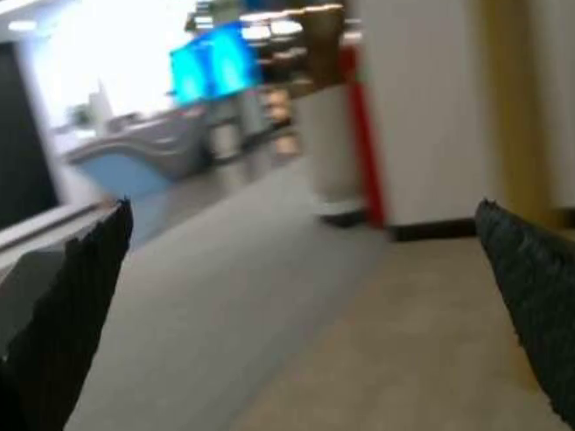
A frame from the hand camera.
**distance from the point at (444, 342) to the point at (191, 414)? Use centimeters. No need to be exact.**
About 62 cm

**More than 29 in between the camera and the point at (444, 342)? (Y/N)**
Y

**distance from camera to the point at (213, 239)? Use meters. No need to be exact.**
About 2.62 m

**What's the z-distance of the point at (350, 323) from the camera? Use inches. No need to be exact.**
About 46 in

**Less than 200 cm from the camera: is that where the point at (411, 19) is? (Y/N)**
Y

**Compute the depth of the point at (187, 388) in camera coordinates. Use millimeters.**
About 1158 mm

